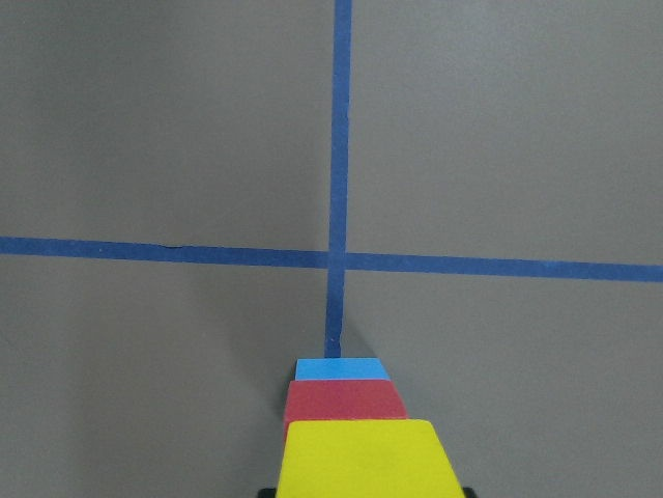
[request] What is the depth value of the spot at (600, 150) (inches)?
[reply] 11.2
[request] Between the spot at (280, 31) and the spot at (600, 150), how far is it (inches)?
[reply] 7.9
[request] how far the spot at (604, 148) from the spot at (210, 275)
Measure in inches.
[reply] 9.6
